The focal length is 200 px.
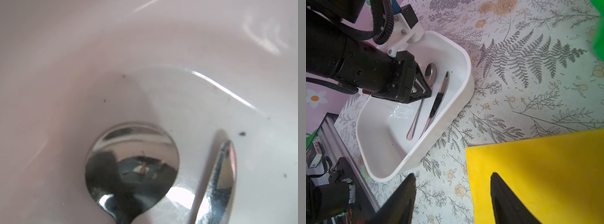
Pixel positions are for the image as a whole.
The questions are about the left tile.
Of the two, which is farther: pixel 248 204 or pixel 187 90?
pixel 248 204

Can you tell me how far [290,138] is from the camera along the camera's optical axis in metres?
0.09

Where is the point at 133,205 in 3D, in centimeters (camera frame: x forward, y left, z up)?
(8.2, 0.7, -3.7)

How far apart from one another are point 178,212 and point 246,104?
50mm

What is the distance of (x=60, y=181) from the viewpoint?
79 mm

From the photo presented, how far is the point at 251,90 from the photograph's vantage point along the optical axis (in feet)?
0.26

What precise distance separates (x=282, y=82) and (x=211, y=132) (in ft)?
0.10

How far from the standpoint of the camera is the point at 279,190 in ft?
0.31

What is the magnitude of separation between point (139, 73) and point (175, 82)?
13 mm

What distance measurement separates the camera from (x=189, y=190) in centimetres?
8.7

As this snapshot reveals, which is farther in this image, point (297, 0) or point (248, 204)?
point (248, 204)

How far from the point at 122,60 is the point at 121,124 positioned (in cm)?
2.1

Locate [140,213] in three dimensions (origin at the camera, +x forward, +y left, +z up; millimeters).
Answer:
(83, 4, -40)

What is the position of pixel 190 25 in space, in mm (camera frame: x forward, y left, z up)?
(70, -13, 25)

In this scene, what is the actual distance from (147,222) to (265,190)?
55 mm

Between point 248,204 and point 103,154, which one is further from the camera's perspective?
point 248,204

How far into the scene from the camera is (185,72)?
72mm

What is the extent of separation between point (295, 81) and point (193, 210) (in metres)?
0.06

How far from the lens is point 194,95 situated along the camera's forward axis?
0.08 meters

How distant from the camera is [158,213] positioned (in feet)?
0.29

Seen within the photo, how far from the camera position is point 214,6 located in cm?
6.9
